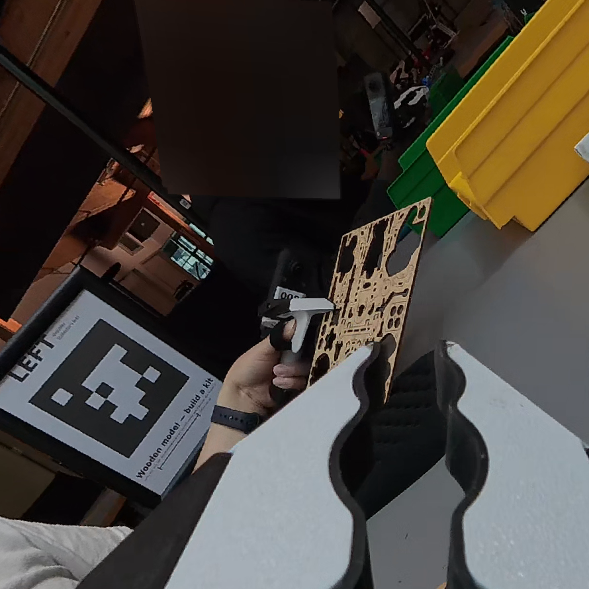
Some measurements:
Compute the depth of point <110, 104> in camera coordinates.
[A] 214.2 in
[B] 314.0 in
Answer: [A] 214.2 in
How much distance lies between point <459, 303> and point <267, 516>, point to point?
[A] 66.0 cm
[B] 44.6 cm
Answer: [B] 44.6 cm
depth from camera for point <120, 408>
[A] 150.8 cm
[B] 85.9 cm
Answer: [B] 85.9 cm
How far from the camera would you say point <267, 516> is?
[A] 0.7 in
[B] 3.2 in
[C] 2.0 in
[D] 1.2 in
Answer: [B] 3.2 in
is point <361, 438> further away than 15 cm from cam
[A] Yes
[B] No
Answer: [B] No
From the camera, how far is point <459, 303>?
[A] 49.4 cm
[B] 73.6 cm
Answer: [A] 49.4 cm
